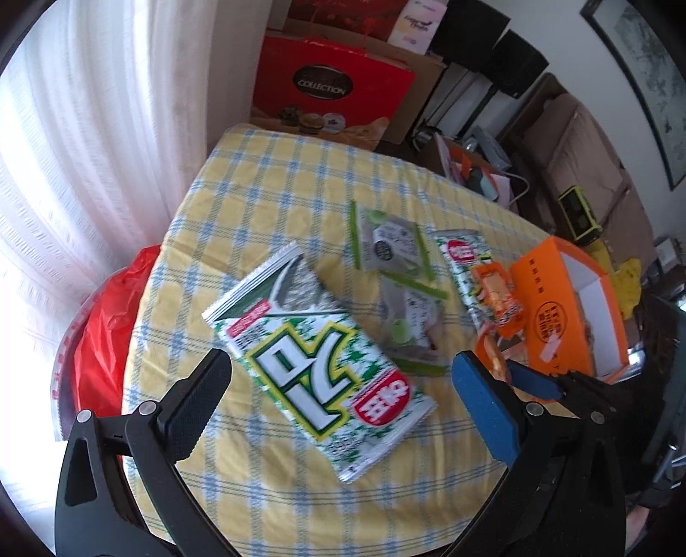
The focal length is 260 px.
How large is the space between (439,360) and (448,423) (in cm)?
5.3

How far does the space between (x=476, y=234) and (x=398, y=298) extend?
0.489 feet

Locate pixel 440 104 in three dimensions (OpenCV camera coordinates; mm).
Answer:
(385, -661, 808)

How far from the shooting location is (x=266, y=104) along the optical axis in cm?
43.9

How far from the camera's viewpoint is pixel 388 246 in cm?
20.8

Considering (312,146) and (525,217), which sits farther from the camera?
(525,217)

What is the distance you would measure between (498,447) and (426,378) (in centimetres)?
12.4

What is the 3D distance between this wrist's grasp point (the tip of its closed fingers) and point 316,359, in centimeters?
3.0

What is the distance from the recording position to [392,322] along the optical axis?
17.8 centimetres

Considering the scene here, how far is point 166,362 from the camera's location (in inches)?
5.44

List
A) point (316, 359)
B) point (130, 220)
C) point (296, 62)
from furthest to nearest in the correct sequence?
point (296, 62), point (130, 220), point (316, 359)

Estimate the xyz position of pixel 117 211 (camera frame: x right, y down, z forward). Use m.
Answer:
(-0.262, -0.076, 0.222)

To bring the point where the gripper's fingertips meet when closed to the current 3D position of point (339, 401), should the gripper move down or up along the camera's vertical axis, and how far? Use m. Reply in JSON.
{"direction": "down", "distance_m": 0.040}

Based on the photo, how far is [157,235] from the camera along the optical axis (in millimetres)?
303

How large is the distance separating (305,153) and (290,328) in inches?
7.47

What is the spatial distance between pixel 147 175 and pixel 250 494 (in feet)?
0.994

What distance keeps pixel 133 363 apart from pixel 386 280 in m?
0.199

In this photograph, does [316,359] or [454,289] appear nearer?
[316,359]

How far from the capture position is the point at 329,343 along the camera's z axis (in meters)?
0.155

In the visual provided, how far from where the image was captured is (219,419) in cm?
13.3

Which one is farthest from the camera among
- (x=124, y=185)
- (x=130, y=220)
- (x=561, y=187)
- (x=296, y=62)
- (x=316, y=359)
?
(x=561, y=187)

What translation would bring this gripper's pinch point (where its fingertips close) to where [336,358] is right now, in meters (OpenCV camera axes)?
(-0.002, 0.014, 0.022)

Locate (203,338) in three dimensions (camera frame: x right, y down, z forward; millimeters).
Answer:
(-89, 41, 153)

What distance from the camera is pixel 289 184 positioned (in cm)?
23.2

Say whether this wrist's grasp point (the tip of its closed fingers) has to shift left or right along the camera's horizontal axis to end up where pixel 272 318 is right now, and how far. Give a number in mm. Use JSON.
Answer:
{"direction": "left", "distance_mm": 42}

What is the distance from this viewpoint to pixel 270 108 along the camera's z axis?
1.468 ft

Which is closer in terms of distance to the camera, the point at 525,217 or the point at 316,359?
the point at 316,359
